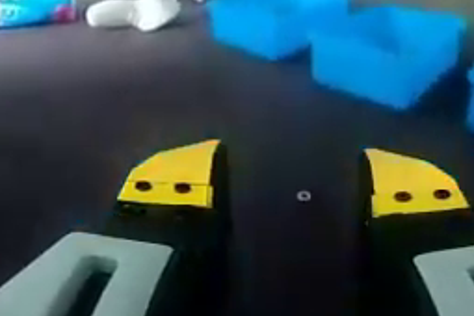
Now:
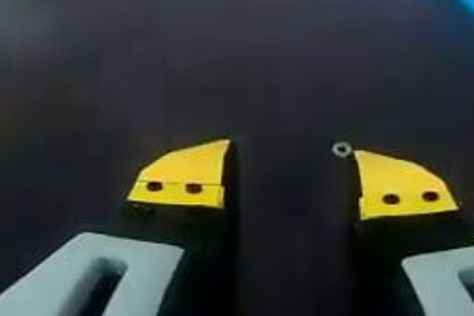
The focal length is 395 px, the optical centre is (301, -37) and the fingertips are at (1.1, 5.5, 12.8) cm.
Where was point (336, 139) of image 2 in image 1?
[298, 189]
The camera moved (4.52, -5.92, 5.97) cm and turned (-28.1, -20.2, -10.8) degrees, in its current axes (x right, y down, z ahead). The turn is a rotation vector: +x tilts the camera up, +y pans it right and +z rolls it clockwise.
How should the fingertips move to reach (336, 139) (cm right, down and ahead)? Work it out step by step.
In image 1: (298, 189)
Lens distortion: too large to triangulate
Estimated depth ≈ 18.9 cm
Right of the camera ≈ 1.8 cm
Down from the camera ≈ 9.1 cm
Offset = (right, down, depth) - fingertips = (1.8, 9.1, 18.9) - (1.1, 5.5, 12.8) = (0.7, 3.6, 6.1) cm
Would closing now pinch that exact spot? no
